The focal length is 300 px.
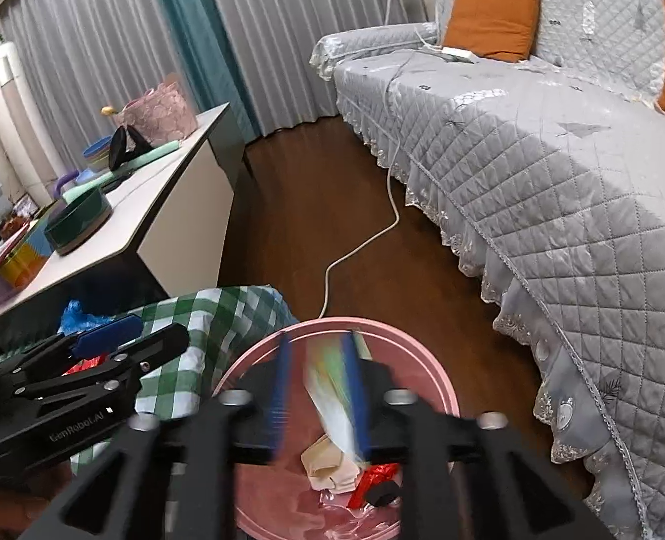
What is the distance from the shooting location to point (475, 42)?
2.668 ft

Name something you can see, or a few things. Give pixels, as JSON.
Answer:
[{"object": "blurred white-green wrapper", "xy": [333, 403]}]

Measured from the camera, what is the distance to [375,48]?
1252 mm

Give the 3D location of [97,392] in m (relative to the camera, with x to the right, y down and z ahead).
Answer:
(-0.089, 0.048, 0.083)

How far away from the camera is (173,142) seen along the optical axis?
654mm

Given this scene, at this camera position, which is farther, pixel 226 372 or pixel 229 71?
pixel 229 71

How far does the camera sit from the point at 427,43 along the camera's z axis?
4.039ft

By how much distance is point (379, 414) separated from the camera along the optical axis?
3.12 inches

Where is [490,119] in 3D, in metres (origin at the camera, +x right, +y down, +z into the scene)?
(0.234, -0.217, 0.360)

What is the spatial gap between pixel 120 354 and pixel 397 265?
715 millimetres

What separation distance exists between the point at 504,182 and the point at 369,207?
644mm

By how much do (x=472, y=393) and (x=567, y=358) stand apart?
0.219m

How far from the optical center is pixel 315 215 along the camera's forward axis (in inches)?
41.21

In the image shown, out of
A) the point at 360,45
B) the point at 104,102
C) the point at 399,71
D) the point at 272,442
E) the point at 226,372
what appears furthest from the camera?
the point at 104,102

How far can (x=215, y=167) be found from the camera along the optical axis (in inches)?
30.43

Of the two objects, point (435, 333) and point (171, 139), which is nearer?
point (435, 333)

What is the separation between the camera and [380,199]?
102.7cm

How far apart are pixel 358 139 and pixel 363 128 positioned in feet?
1.395
